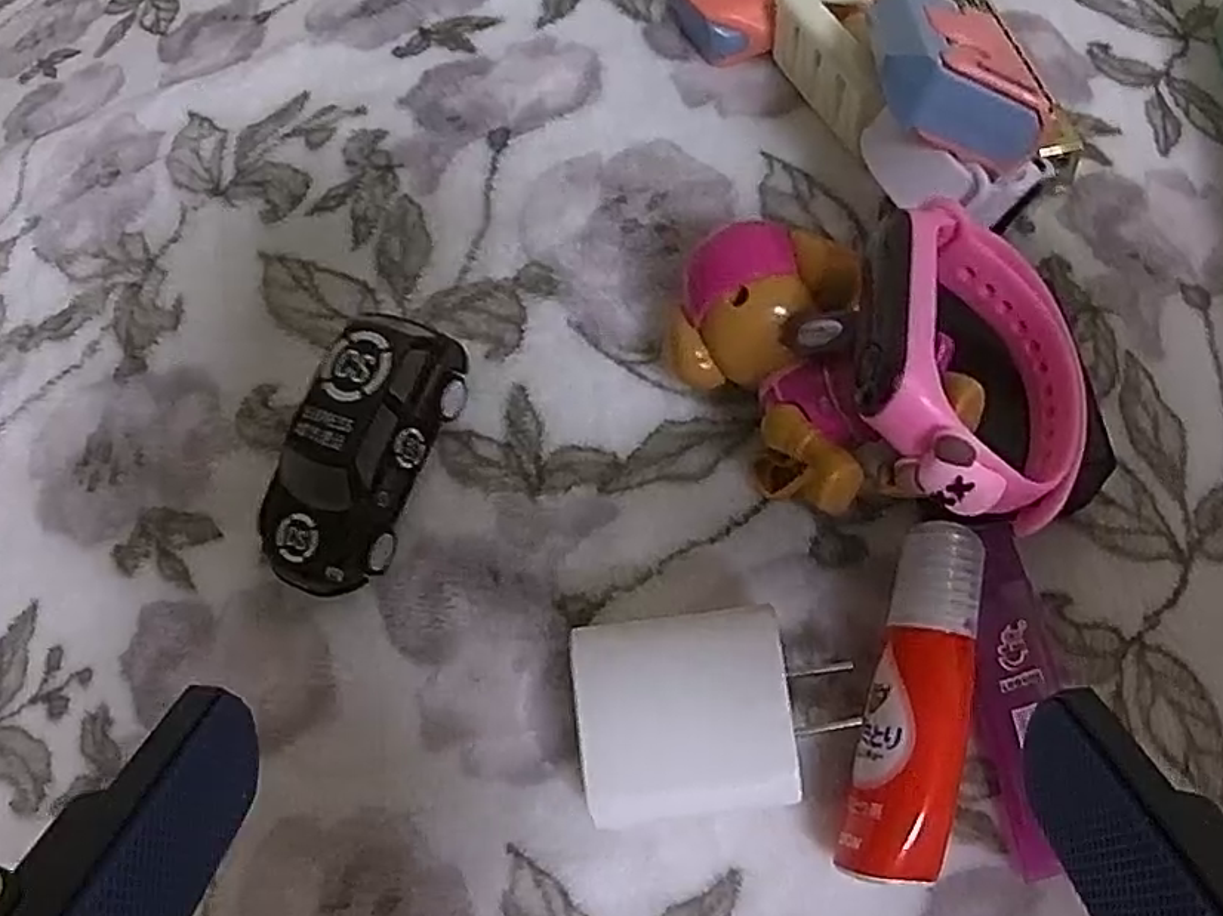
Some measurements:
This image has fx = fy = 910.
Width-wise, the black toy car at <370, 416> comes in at 3.3 cm.
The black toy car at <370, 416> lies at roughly 20.6 cm from the camera.
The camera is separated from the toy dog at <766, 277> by 19.6 cm.
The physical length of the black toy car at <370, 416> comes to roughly 7.0 cm.
